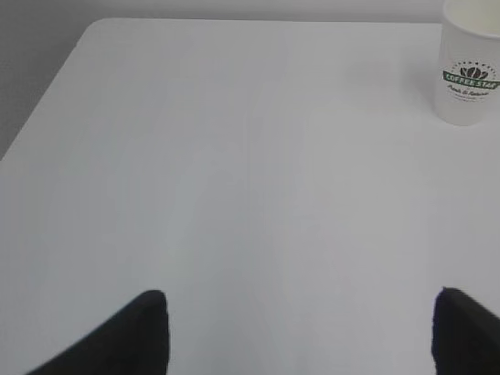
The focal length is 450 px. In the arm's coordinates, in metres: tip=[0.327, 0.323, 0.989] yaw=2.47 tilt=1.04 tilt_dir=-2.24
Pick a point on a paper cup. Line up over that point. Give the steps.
Paper cup: at (480, 59)
Going straight down, the gripper lands: below the picture
Gap right in the picture ≈ 0.175 m
Gap up in the picture ≈ 0.331 m
Picture right, in the arm's axes = (cos(yaw), sin(yaw)) = (cos(2.47), sin(2.47)) = (-0.783, 0.622)
Picture up, in the arm's axes = (-sin(yaw), cos(yaw)) = (-0.622, -0.783)
Move = gap right * picture right + gap up * picture up = 0.175 * (-0.783, 0.622) + 0.331 * (-0.622, -0.783) = (-0.343, -0.150) m
New position = tip + move = (0.327, 0.323) + (-0.343, -0.150) = (-0.016, 0.173) m
Length of the move = sqrt((-0.343)^2 + (-0.150)^2) = 0.374 m
Lined up to begin with (within 0.02 m)? 0.374 >= 0.02, so no
